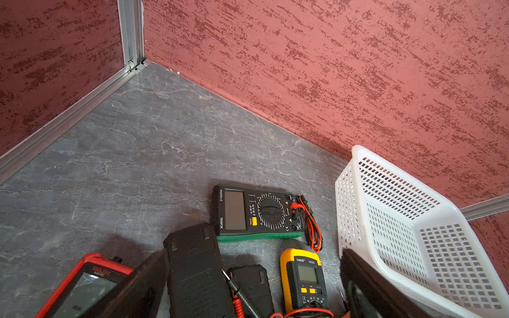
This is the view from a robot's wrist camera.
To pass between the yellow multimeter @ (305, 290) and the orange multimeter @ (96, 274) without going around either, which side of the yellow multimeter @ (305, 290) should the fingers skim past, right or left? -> left
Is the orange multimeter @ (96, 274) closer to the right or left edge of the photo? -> left
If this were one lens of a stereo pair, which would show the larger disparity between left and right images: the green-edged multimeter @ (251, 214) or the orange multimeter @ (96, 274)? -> the orange multimeter
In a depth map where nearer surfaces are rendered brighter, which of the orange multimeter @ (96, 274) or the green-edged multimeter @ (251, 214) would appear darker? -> the green-edged multimeter
